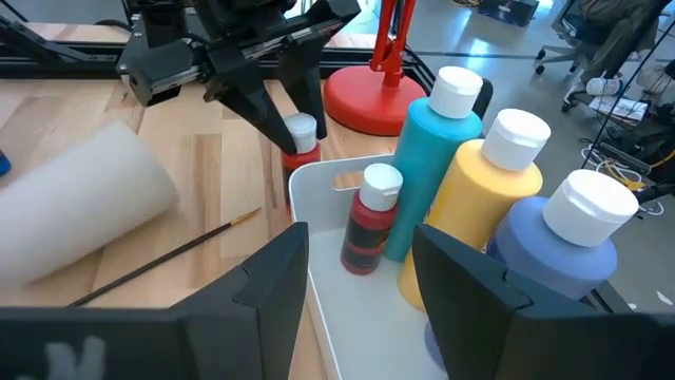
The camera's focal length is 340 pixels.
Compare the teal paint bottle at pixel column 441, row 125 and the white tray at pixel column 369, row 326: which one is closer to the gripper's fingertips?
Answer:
the teal paint bottle
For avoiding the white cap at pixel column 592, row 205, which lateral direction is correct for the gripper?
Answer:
left
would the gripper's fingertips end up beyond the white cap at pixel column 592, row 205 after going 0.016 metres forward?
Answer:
no
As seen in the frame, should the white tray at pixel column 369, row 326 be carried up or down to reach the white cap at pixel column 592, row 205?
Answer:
up
